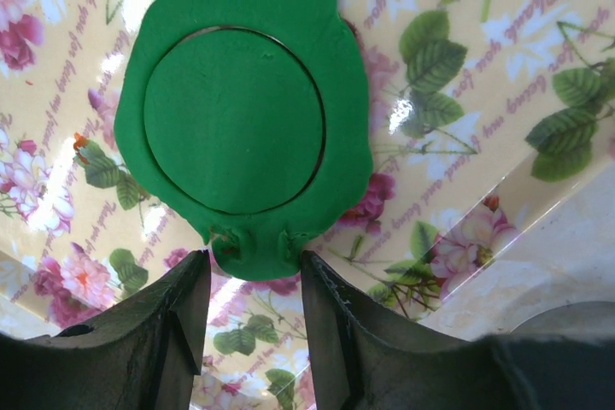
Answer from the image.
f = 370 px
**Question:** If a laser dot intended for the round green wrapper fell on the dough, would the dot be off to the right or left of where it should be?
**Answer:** right

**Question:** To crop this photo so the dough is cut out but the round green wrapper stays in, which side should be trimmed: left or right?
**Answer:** right

